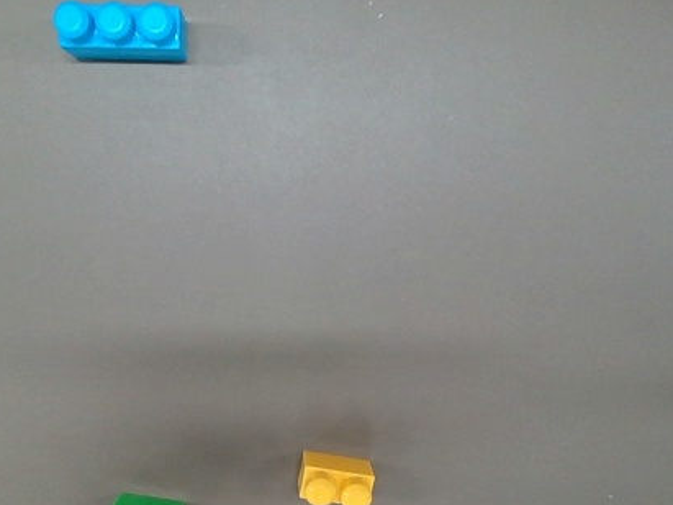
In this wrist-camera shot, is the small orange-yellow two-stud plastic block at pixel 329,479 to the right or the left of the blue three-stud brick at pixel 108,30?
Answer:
right
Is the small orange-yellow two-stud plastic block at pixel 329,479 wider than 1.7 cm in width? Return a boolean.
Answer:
true
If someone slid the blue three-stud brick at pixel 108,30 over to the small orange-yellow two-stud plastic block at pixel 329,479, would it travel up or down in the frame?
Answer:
down
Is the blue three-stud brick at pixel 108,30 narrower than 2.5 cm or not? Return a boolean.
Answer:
false
